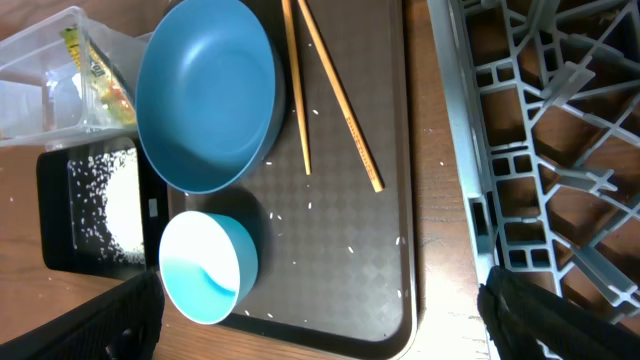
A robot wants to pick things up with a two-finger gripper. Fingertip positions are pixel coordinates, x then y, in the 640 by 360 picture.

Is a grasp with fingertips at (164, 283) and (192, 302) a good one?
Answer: No

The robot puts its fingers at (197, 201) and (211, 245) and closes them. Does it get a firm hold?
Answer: Yes

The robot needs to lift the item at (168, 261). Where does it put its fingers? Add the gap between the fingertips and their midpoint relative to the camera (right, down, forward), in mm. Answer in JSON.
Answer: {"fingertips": [[228, 285], [249, 322]], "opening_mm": 46, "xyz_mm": [-85, 136, 351]}

